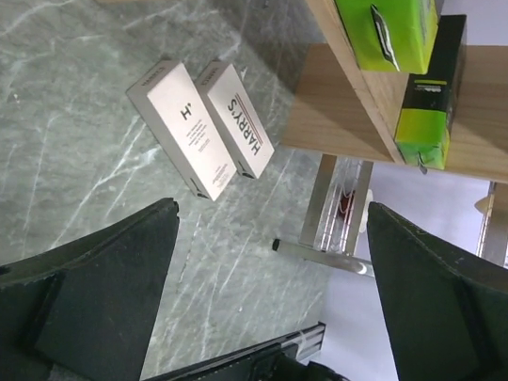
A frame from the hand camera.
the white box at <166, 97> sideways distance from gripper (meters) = left by 0.117
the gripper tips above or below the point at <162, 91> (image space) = below
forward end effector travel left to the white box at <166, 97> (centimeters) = 20.2
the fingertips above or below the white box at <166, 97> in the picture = below
